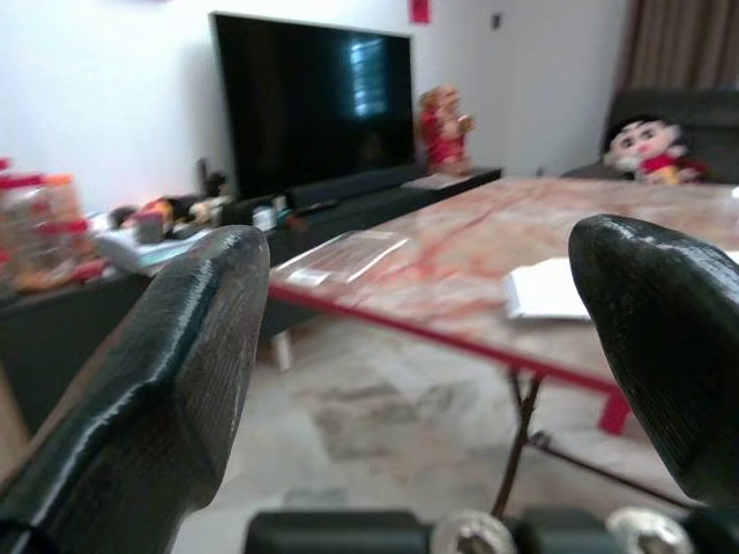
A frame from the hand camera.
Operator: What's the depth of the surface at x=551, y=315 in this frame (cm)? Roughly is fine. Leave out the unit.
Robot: 44
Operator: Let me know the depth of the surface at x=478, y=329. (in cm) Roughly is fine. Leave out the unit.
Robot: 43
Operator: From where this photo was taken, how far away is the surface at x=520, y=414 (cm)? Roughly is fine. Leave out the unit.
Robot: 92
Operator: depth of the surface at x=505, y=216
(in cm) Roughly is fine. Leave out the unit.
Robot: 83
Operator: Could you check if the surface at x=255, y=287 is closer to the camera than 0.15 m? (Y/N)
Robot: Y
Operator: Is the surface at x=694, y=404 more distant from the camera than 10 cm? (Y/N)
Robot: N
